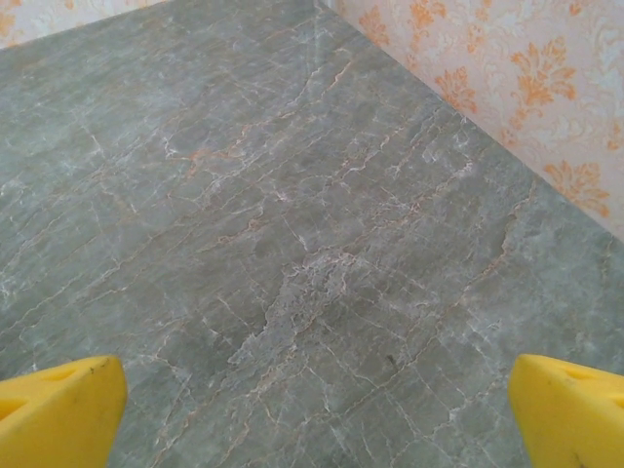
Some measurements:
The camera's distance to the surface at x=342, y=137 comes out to 30.3 centimetres.
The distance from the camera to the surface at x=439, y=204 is 26.3 centimetres.
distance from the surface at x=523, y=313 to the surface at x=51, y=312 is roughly 27.9 centimetres
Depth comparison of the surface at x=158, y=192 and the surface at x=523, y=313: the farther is the surface at x=158, y=192.
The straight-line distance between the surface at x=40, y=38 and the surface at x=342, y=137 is 35.7 centimetres.
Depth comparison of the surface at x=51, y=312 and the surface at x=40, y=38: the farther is the surface at x=40, y=38.
